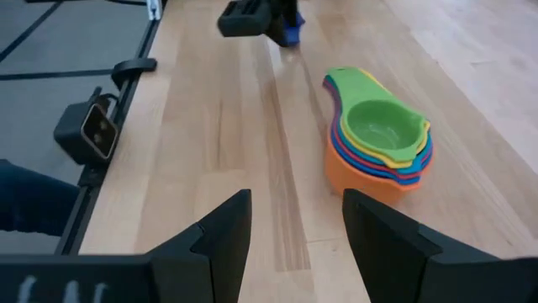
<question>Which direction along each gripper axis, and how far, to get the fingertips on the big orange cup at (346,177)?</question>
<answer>Right: 5.1 centimeters / down: 3.9 centimeters / forward: 10.2 centimeters</answer>
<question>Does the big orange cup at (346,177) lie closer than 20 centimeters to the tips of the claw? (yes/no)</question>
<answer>Yes</answer>
